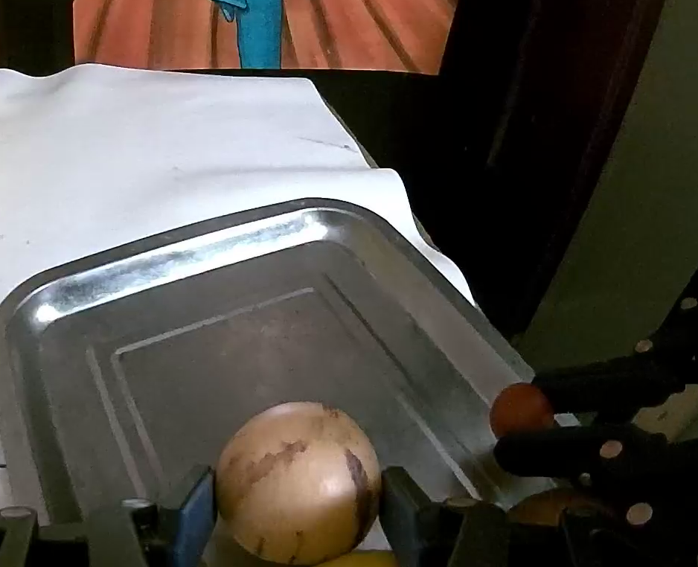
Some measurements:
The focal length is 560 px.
i need the depth for the metal tray at [173, 284]
10.0 inches

i need the depth for the striped tan fruit at [298, 483]
5.1 inches

i need the depth for the spot at [8, 120]
15.0 inches

i need the depth for the spot at [295, 550]
5.0 inches

i need the depth for the spot at [321, 10]
29.8 inches

i need the depth for the spot at [504, 358]
9.1 inches

how far away is the spot at [527, 416] from the camera in this shot
7.2 inches

From where this photo was taken, how far away is the spot at [383, 31]?
32.3 inches

